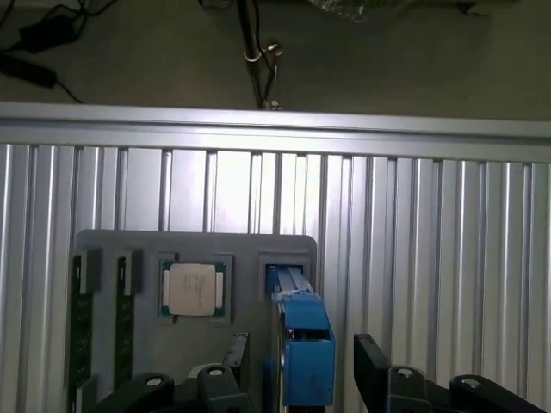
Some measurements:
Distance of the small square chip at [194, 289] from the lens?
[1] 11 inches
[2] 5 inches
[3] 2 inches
1
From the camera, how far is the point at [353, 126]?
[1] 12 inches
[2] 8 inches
1
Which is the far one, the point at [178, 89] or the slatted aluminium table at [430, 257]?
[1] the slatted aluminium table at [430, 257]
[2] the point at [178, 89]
2
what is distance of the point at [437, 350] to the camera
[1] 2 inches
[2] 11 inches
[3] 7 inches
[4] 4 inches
2
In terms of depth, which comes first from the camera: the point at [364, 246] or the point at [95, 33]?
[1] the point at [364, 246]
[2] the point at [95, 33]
1
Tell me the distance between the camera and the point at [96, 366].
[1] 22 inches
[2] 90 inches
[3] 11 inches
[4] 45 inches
3
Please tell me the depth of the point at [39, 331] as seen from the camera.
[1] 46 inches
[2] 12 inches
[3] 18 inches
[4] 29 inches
2
